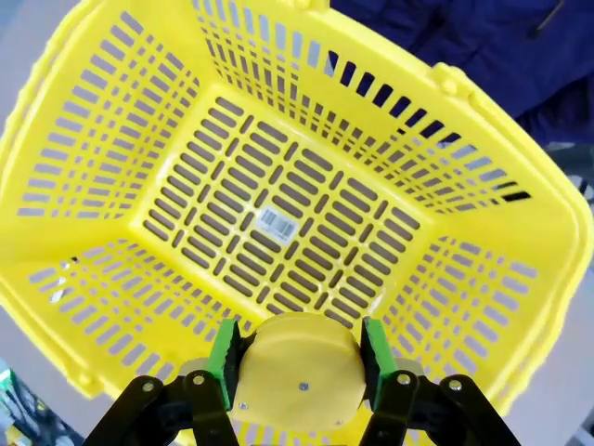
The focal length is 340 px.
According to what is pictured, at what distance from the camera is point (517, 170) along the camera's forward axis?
159mm

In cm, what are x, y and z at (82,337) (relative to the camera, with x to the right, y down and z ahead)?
(-14.1, 7.0, 18.2)

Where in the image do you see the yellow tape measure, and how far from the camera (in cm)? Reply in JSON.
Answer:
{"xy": [297, 371], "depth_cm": 11.9}

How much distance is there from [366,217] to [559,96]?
0.284m

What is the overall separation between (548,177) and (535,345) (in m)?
0.095

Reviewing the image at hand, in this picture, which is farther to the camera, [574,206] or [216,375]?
[574,206]

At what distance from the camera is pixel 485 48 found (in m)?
0.256

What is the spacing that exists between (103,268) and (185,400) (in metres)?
0.216

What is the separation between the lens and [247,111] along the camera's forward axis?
0.329m

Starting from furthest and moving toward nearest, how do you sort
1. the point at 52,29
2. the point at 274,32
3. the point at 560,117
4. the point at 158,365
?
the point at 52,29 > the point at 560,117 > the point at 158,365 > the point at 274,32

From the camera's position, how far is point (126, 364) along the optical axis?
18.8 centimetres

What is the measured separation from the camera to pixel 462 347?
20.5 cm

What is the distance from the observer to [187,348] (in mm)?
238

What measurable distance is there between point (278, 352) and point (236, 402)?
30 millimetres

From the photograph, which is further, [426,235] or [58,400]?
[58,400]

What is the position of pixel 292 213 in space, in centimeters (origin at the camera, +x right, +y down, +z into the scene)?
(-0.4, -1.8, 33.7)

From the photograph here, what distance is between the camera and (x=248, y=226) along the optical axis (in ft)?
1.119

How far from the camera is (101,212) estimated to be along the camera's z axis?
28.3cm
